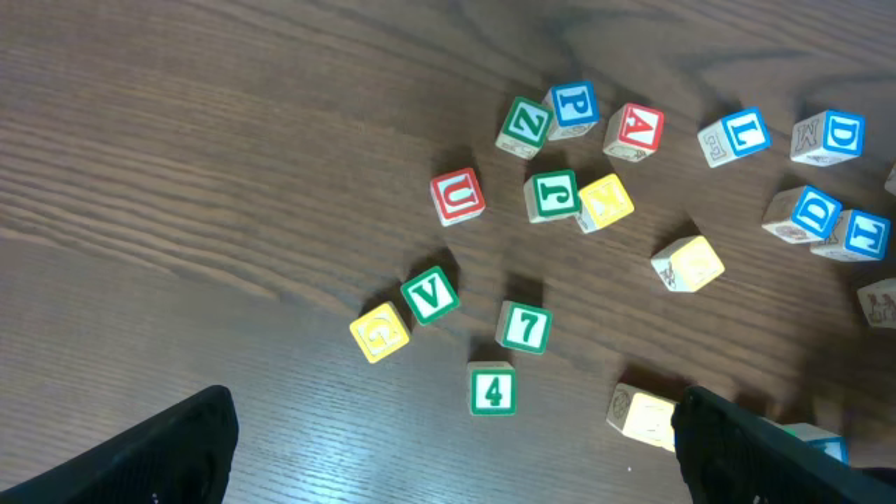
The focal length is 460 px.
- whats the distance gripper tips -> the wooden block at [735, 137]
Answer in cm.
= 32.6
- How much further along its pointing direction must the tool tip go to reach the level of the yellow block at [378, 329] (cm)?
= 17.6
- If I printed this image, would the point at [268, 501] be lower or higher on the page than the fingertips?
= lower
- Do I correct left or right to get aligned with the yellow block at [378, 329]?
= left
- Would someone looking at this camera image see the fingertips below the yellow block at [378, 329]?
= yes
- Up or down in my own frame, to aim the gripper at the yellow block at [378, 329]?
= down
